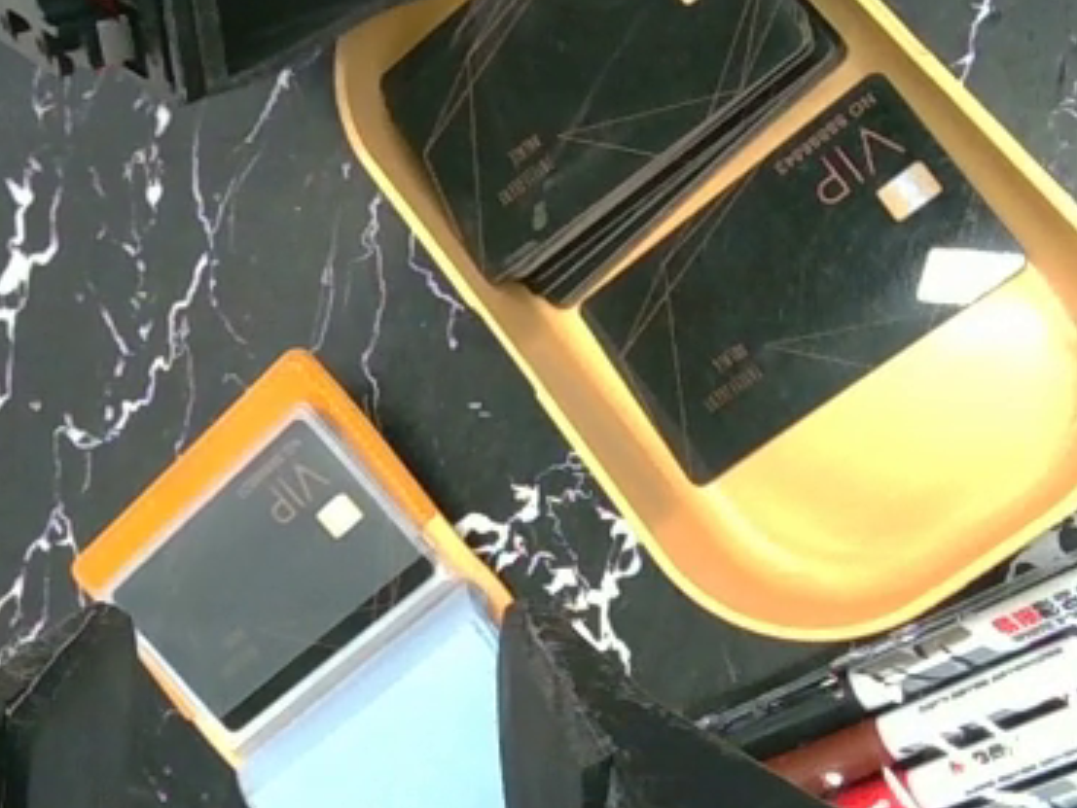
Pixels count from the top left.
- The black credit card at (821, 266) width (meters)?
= 0.052
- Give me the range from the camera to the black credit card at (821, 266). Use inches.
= 11.0
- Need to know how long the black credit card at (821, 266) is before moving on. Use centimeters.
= 8.3
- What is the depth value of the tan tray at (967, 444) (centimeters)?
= 26.3
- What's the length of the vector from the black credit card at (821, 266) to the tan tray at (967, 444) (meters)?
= 0.050
